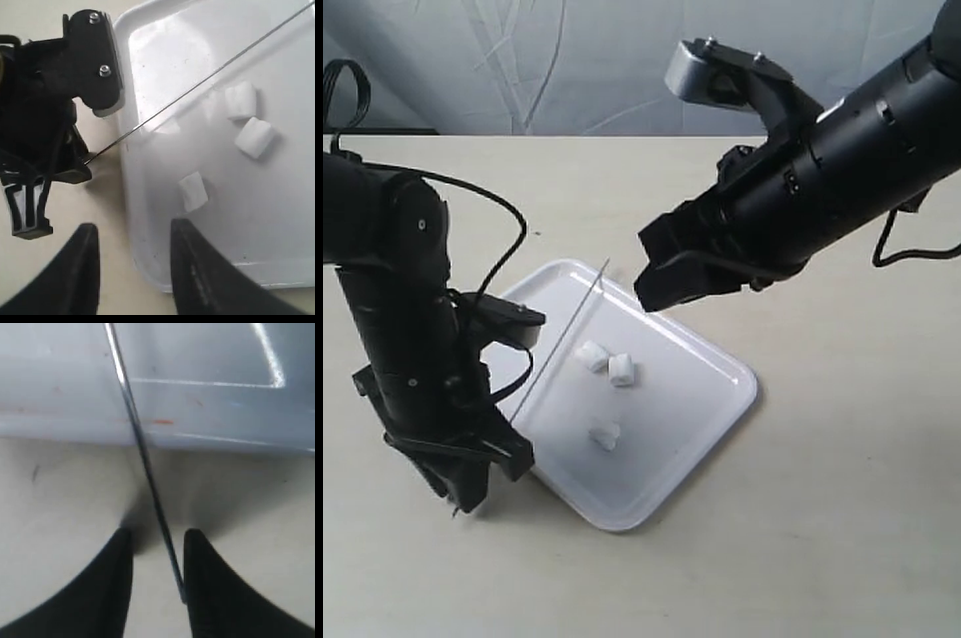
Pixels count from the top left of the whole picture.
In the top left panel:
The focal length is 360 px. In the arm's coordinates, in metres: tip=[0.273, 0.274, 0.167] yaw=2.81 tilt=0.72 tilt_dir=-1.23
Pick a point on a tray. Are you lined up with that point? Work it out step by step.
Tray: pixel (126, 174)
Spot straight below the gripper: (238, 236)
Gap right in the image: about -0.094 m
Gap up in the image: about 0.049 m
Image right, in the arm's axes = (cos(yaw), sin(yaw)) = (cos(2.81), sin(2.81)) = (-0.946, 0.326)
Image up, in the arm's axes = (-sin(yaw), cos(yaw)) = (-0.326, -0.946)
Move = gap right * image right + gap up * image up = -0.094 * (-0.946, 0.326) + 0.049 * (-0.326, -0.946) = (0.073, -0.077) m
New position = tip + move = (0.273, 0.274) + (0.073, -0.077) = (0.346, 0.197) m
Distance to move = sqrt(0.073^2 + (-0.077)^2) = 0.106 m
Lined up (within 0.02 m)? 0.106 >= 0.02, so no
